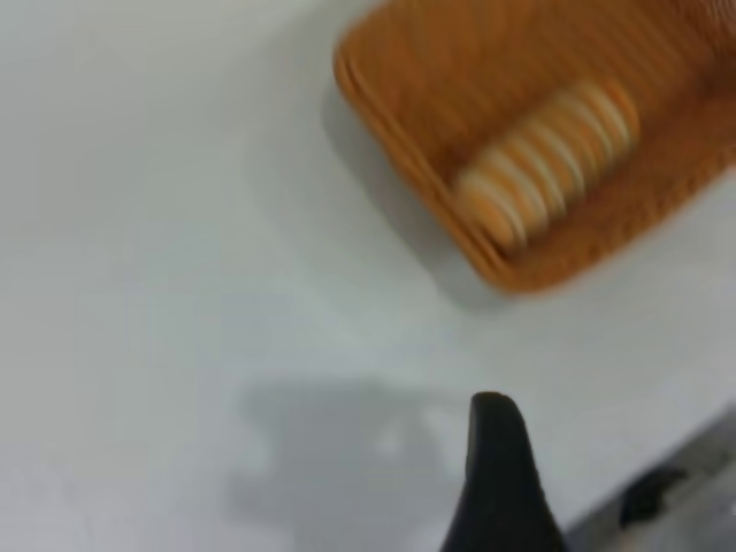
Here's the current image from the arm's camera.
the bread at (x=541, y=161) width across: 6.3 cm
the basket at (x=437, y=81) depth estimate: 49.5 cm
